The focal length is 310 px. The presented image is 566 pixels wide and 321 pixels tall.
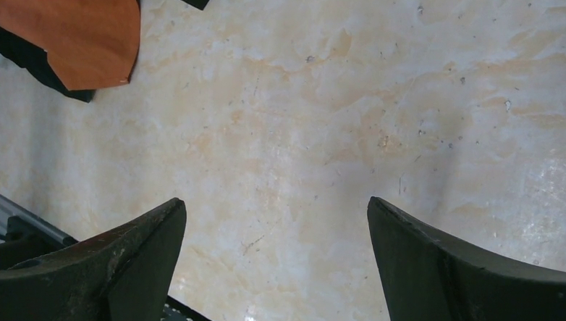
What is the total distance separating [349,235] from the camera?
243mm

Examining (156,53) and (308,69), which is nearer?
(308,69)

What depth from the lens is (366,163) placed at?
233 millimetres

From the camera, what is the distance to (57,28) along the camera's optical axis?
0.34 meters

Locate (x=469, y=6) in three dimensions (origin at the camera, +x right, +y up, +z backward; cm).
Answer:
(11.9, 9.8, -19.6)

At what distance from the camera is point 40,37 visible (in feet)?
1.12

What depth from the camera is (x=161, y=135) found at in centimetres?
34.1

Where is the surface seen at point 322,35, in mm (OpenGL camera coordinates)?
(31, 99, -245)

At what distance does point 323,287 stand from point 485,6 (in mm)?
229

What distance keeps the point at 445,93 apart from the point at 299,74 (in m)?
0.11

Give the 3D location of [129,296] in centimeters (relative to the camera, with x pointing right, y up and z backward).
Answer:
(-4.6, -4.0, -9.3)

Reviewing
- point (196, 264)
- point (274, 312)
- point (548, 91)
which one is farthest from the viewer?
point (196, 264)

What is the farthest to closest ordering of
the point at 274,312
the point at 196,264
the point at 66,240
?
the point at 66,240, the point at 196,264, the point at 274,312

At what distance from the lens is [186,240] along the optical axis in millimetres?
329

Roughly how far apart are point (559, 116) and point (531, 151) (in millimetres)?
24

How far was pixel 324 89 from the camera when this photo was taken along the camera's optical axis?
24.6 centimetres

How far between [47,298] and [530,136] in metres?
0.23

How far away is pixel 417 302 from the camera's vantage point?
9.5 centimetres

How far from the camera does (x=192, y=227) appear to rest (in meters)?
0.33

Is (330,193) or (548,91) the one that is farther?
(330,193)

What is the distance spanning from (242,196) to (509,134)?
21.0 centimetres

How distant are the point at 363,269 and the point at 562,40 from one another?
192 millimetres

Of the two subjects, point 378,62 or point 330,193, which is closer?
point 378,62
